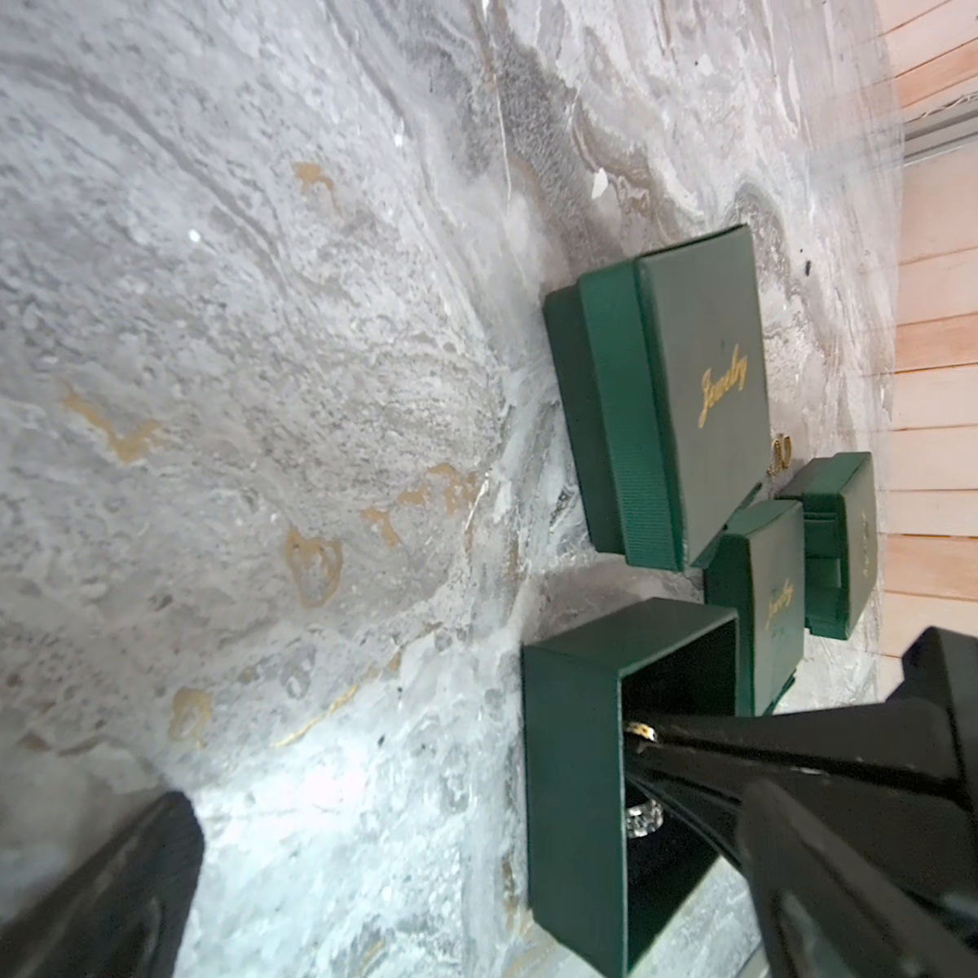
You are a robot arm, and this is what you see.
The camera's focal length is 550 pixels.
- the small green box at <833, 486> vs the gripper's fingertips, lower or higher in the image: Higher.
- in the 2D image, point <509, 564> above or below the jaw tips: Above.
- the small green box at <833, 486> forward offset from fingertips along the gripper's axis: 21.4 centimetres.
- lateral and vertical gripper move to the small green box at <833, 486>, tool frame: Right 20.5 centimetres, down 4.4 centimetres.
